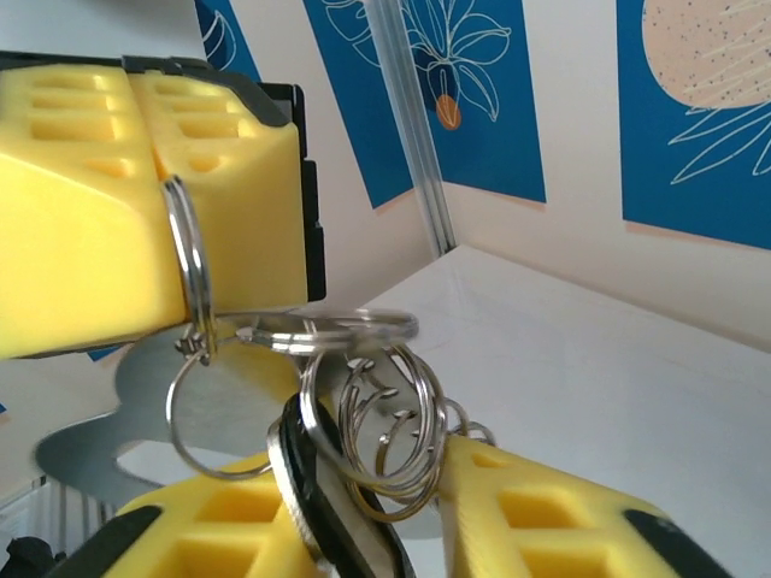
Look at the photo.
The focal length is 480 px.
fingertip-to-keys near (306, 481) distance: 1.1 in
